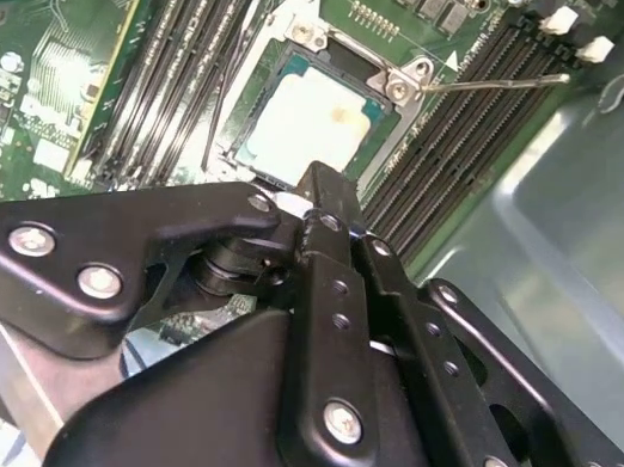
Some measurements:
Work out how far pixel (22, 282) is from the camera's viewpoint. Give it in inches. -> 2.5 in
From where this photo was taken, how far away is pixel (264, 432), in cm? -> 6.5 cm
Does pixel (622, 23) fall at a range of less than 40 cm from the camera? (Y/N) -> Y
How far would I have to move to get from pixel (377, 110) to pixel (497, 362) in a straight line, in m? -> 0.128 m
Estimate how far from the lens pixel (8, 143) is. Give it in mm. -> 208 mm
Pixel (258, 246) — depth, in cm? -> 10.9 cm
